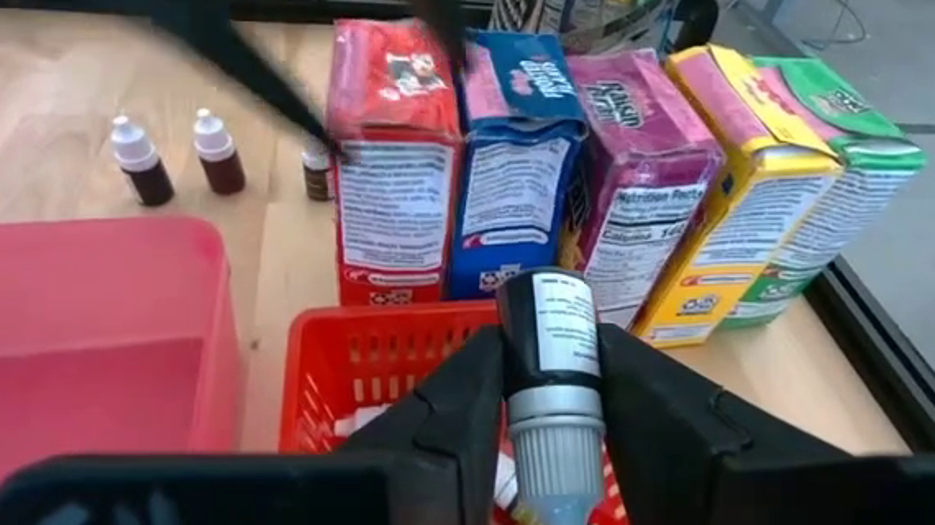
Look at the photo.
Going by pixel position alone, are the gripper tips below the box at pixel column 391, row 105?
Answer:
yes
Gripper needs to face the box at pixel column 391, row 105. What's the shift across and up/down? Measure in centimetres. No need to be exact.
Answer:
4 left and 4 up
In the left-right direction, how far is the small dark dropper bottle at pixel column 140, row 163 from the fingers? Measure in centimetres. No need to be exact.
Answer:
19 left
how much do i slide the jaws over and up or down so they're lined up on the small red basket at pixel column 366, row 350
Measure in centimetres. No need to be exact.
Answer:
6 left and 5 down
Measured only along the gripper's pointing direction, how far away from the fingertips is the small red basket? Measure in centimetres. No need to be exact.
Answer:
8
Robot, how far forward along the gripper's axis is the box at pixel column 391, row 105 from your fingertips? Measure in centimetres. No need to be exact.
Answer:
8
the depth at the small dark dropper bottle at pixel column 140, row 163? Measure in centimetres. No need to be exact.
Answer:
26
